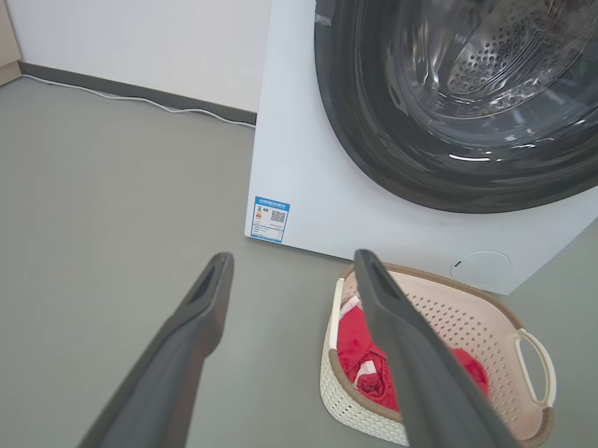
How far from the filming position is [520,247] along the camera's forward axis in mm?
546

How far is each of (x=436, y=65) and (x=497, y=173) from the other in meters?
0.178

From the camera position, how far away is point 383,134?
1.399 ft

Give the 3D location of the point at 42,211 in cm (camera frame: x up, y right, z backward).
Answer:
(2.5, -50.1, -58.8)

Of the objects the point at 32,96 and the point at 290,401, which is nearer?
the point at 290,401

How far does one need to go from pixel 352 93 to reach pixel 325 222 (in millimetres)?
241

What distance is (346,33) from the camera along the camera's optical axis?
0.347m

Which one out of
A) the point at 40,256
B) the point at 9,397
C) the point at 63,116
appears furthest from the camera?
the point at 63,116

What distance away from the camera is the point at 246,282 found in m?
0.575

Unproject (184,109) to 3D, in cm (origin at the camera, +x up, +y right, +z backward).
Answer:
(37.9, -37.7, -102.8)

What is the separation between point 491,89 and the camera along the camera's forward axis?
0.413 m

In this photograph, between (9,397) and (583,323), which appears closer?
(9,397)

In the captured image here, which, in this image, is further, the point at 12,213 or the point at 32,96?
the point at 32,96

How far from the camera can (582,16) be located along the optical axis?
337mm

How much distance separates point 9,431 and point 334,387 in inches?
15.76

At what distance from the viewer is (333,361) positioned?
350 millimetres

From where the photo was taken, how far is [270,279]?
593mm

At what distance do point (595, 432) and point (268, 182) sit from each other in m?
0.725

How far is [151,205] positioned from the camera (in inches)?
26.42

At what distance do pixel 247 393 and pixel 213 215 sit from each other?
1.269 feet

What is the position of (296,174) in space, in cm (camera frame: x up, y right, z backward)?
(8.1, -0.3, -51.5)

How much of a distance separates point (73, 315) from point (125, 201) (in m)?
0.276

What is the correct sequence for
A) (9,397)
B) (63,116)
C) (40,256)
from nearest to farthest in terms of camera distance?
(9,397), (40,256), (63,116)
